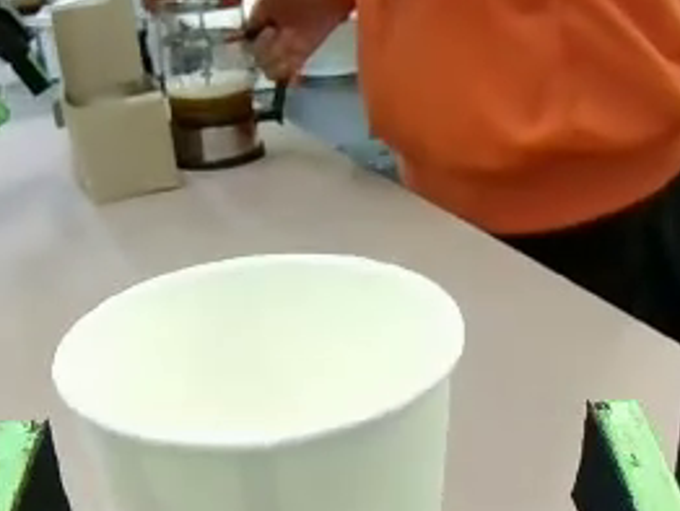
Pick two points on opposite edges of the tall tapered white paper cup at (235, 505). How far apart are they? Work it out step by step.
True size: about 7.1 cm
Edges: (105, 505), (439, 505)
Apparent size = 439 - 105 = 334 px
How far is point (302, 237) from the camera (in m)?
0.717
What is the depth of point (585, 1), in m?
0.663
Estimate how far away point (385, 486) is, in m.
0.176
